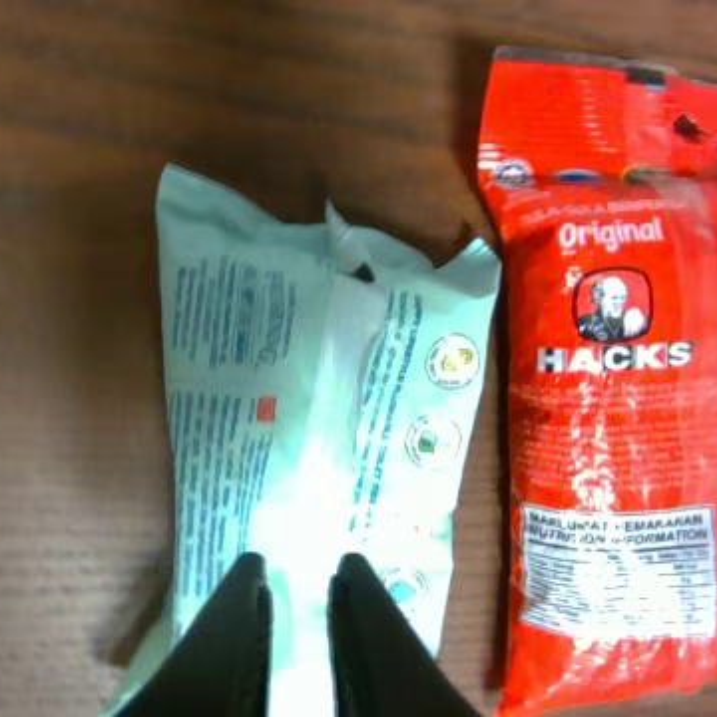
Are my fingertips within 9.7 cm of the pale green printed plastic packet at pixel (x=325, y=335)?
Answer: Yes.
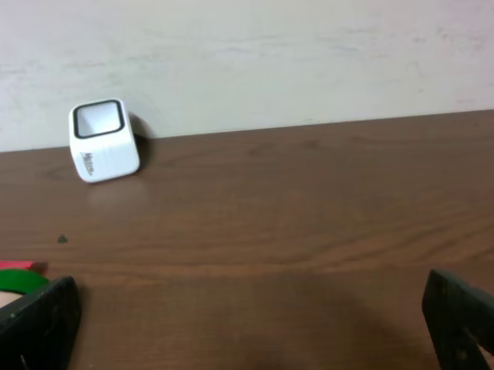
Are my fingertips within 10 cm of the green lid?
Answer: No.
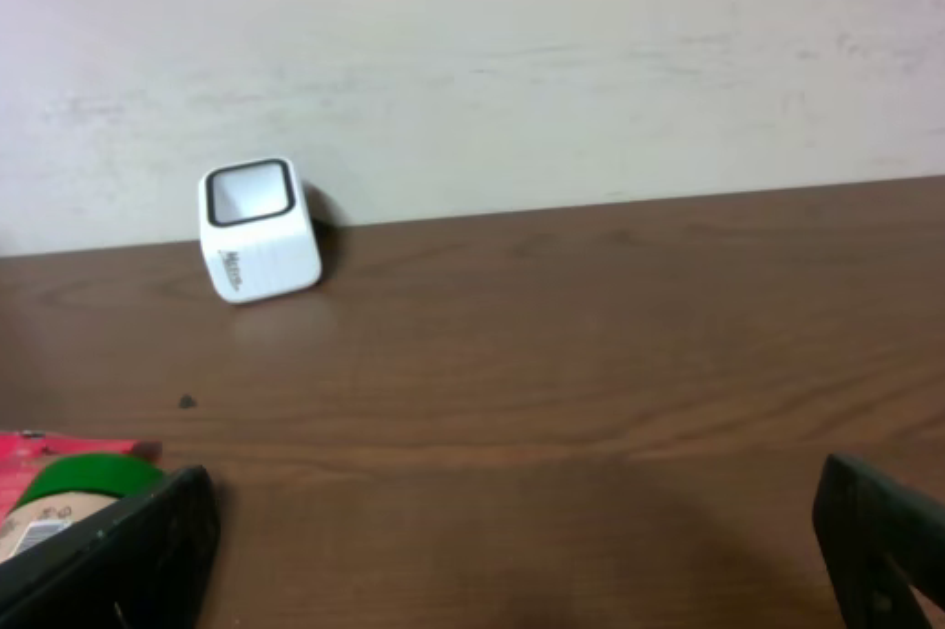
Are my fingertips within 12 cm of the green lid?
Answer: No.
